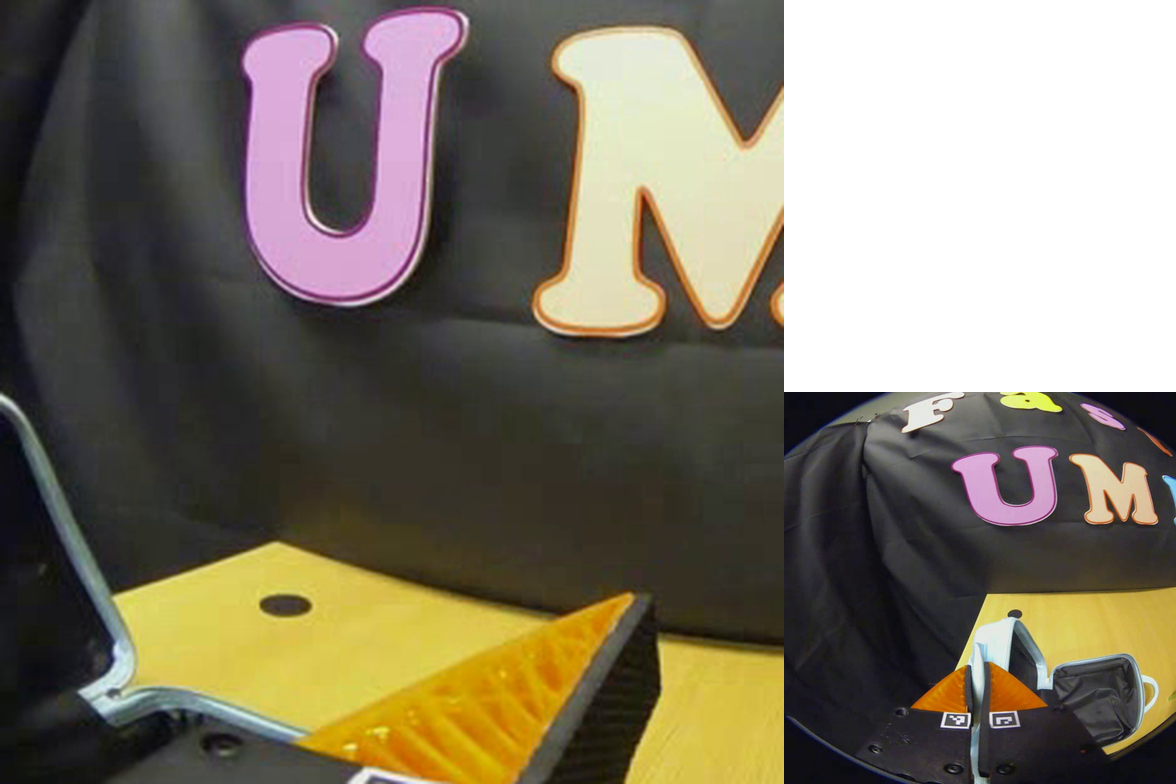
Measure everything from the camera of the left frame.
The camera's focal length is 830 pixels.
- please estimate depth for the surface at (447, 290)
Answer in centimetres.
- I'd say 77.3 cm.
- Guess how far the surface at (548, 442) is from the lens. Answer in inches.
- Its depth is about 29.5 in.
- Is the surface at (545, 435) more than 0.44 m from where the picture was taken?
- yes
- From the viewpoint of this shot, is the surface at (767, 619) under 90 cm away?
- yes
